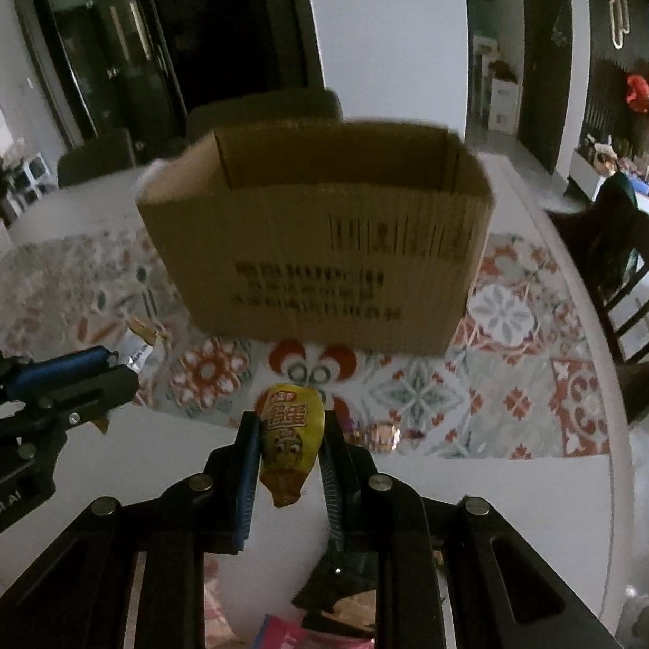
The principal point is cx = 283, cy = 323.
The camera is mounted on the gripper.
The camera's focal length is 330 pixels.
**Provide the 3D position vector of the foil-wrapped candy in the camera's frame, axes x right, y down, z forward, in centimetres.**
(6.1, 7.0, 21.1)

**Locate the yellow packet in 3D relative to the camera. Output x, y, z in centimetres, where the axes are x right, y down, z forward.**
(0.1, 3.2, 9.5)

